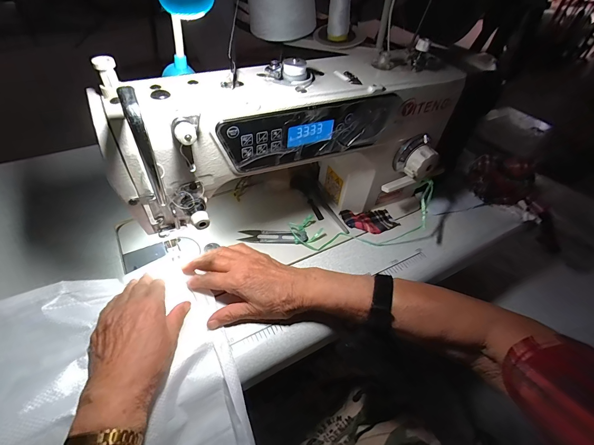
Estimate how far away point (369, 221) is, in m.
0.489
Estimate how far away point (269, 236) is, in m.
0.454
